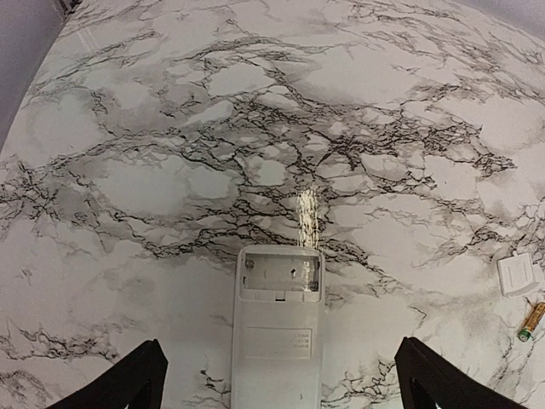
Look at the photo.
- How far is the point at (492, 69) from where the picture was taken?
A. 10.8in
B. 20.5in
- A.
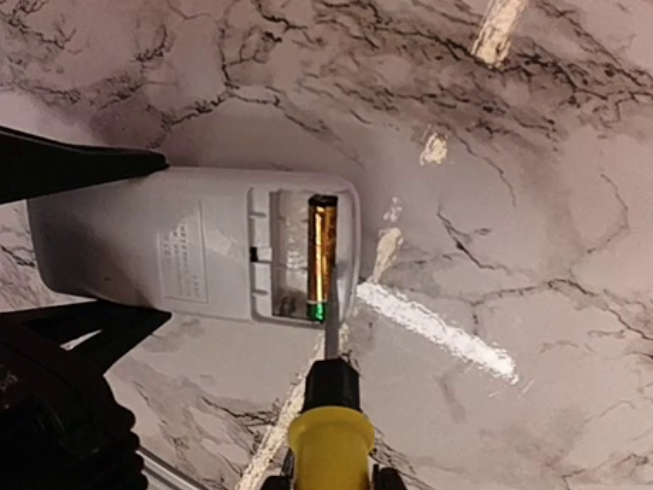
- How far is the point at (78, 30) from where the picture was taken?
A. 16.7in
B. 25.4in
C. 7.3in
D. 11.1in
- C.
